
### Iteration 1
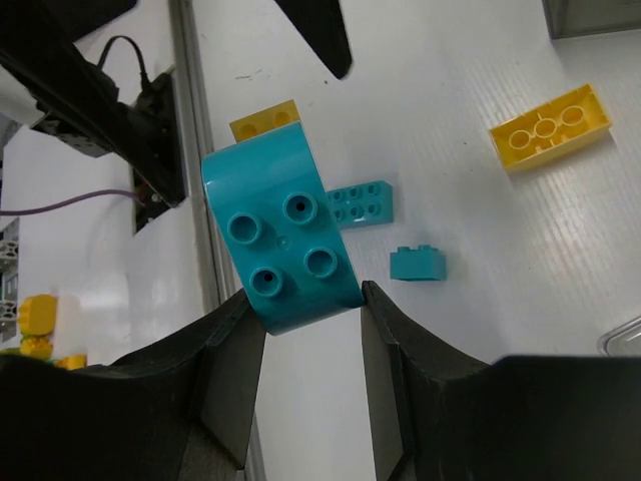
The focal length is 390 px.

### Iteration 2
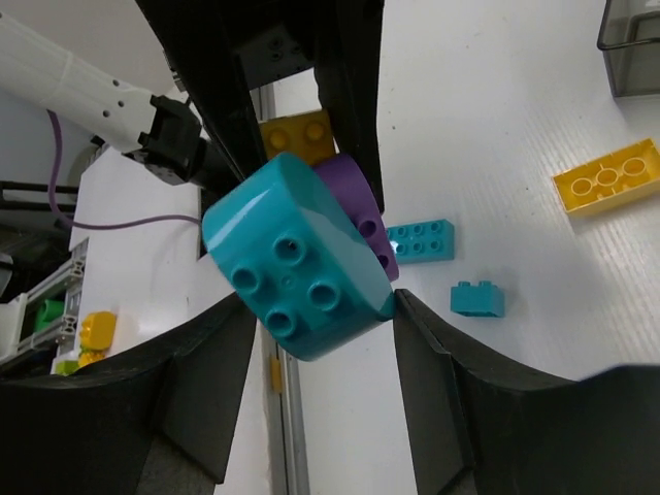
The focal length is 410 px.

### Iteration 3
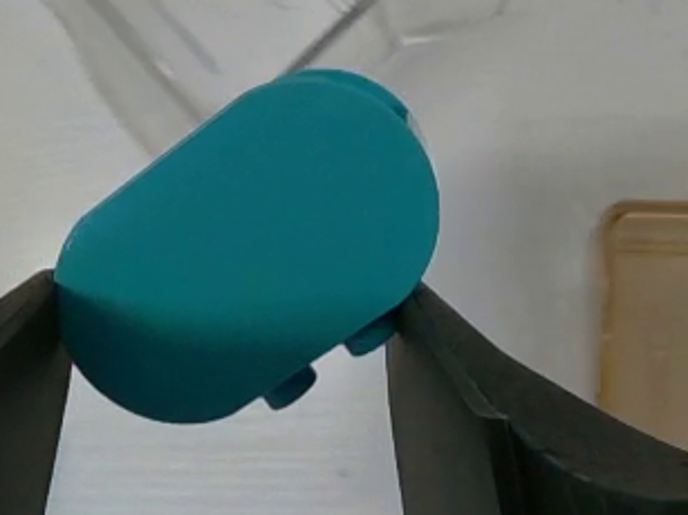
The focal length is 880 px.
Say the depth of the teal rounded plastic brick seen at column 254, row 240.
5.1 inches

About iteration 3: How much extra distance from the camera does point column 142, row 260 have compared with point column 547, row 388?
1.2 inches

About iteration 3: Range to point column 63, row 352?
5.4 inches

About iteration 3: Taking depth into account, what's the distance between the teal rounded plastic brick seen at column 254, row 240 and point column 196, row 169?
0.5 inches

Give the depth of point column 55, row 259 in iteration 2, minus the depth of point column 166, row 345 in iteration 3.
86.7 inches

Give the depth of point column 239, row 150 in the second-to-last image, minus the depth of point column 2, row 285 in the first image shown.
-24.7 inches

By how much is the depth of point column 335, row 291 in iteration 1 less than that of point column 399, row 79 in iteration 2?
12.9 inches

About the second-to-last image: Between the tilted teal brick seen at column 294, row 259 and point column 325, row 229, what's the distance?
0.5 inches

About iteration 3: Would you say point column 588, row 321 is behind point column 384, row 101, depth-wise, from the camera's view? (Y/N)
Y

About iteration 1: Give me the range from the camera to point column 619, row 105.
9.7 inches

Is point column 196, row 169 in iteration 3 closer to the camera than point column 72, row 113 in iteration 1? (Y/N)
Y

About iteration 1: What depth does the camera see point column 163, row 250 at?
19.1 inches

